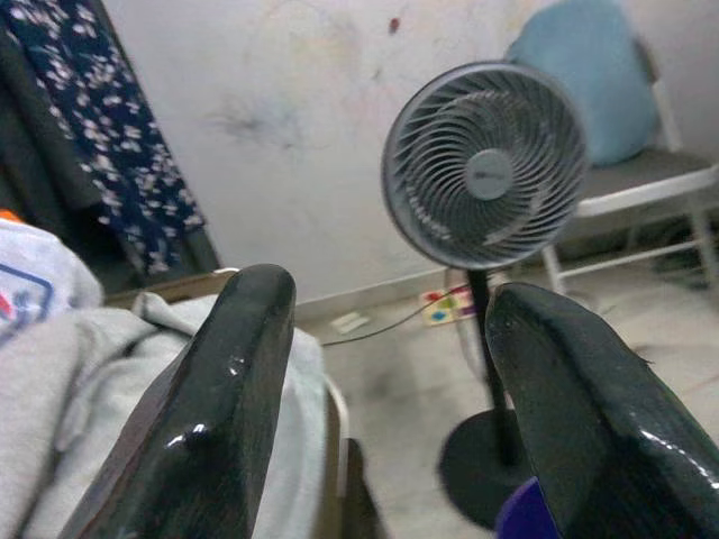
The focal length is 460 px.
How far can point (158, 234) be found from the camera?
3.154 ft

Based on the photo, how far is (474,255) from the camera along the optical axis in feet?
2.054

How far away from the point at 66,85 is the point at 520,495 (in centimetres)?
104.9

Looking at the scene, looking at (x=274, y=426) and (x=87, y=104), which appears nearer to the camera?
(x=274, y=426)

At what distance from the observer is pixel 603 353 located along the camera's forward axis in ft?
0.221

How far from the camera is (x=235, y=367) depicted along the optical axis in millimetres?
63

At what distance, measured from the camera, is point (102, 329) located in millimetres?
283

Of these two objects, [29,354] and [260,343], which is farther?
[29,354]

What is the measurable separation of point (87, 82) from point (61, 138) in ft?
0.626

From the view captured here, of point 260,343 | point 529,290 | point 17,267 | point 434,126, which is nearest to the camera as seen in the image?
point 260,343

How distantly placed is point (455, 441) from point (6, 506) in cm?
96.7

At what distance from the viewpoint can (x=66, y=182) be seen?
0.833 metres

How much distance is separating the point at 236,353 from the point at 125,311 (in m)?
0.283

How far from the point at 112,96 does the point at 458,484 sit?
1.170 meters

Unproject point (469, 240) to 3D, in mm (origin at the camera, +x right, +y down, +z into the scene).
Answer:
(147, -39, 626)

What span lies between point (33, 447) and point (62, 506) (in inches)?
1.25

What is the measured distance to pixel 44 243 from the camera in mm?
397

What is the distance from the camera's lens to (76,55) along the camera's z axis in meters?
0.933

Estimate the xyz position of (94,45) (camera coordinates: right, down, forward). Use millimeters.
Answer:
(-600, -502, 1010)

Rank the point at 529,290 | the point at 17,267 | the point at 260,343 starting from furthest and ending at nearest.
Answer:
the point at 17,267, the point at 529,290, the point at 260,343

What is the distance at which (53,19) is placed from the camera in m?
0.892

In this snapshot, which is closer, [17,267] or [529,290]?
[529,290]

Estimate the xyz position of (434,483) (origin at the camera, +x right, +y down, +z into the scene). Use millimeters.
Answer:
(155, 465, 977)
